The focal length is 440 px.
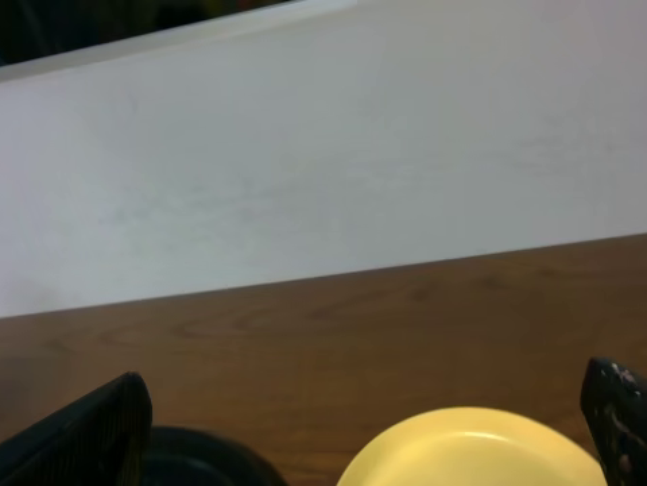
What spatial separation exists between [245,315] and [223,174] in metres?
0.20

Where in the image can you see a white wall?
[357, 162]

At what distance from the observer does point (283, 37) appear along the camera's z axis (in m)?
0.55

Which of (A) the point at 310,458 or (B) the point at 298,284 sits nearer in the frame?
(A) the point at 310,458

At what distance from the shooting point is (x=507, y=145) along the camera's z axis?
1.852 ft

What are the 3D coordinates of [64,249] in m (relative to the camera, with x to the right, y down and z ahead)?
(-0.402, 0.009, 0.705)

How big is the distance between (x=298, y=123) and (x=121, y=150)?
0.826 feet

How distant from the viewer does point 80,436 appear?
76mm

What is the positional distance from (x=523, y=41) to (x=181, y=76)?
0.43 meters

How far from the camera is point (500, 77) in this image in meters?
0.54

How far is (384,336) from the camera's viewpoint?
50.0 cm

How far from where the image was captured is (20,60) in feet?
2.21

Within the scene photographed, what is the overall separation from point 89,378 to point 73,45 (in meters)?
0.47

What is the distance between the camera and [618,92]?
0.52 meters

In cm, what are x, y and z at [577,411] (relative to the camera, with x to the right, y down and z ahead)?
(21.0, 13.9, 34.6)

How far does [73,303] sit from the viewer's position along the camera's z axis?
74.5 cm

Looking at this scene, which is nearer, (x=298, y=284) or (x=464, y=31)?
(x=464, y=31)

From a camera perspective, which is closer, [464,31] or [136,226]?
[464,31]
